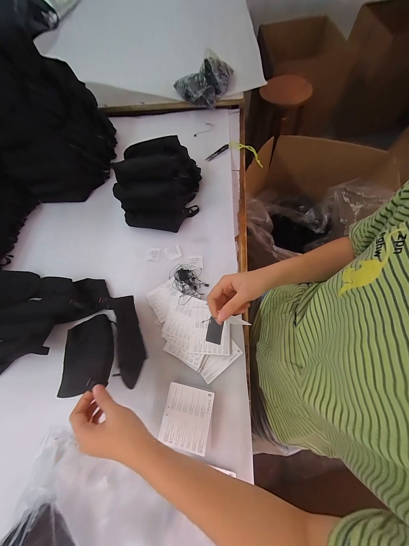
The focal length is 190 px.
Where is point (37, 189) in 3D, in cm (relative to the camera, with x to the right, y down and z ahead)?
(-50.0, -25.1, 56.7)

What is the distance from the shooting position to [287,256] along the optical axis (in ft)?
2.228

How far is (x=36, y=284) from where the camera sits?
46.6 cm

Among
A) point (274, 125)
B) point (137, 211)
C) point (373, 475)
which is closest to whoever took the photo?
point (373, 475)

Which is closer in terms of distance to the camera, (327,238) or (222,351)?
(222,351)

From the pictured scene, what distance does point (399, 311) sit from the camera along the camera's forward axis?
7.60 inches

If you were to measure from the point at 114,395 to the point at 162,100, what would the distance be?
0.956 m

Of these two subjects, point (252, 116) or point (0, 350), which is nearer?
point (0, 350)

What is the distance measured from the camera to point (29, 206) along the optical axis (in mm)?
624

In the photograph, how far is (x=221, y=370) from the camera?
0.408 m

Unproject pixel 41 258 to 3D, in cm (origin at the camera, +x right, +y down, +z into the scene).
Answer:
(-47.0, -4.3, 54.5)

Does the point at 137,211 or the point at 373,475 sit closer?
the point at 373,475

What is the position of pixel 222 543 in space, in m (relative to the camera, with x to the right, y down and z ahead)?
(0.020, 0.299, 0.209)

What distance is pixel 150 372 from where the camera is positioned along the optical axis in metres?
0.422

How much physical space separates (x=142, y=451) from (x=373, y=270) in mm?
366

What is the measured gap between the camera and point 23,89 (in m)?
0.432

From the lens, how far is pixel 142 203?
0.524 metres

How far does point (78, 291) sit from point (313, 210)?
119.3 cm

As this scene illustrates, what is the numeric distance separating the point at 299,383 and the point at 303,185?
3.943 ft

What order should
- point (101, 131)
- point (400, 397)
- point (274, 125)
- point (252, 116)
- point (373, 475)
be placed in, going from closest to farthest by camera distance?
1. point (400, 397)
2. point (373, 475)
3. point (101, 131)
4. point (252, 116)
5. point (274, 125)

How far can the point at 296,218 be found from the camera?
1113 millimetres

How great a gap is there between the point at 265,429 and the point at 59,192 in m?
0.841

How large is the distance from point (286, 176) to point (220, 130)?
1.822 feet
